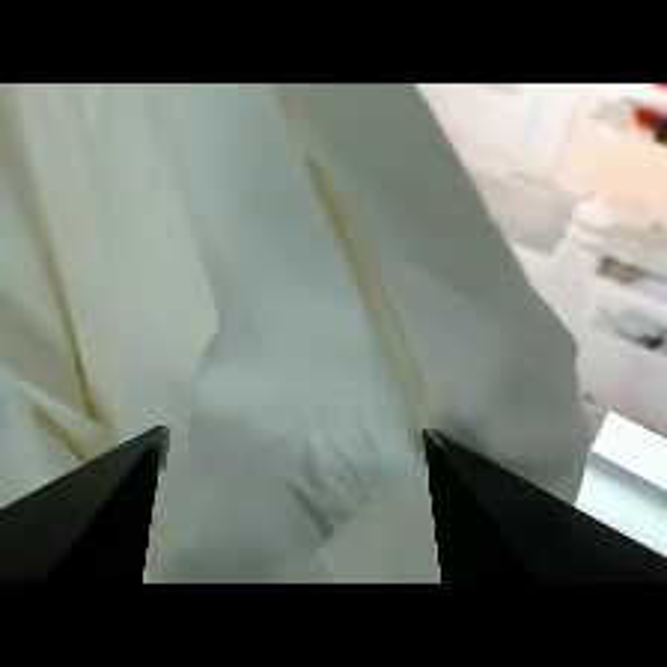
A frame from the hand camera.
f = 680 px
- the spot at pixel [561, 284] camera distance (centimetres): 14.8
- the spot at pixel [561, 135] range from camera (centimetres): 13.5
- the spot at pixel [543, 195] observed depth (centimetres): 14.2
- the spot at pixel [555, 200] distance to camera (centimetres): 14.1
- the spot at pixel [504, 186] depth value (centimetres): 14.5
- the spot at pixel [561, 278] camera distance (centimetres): 14.8
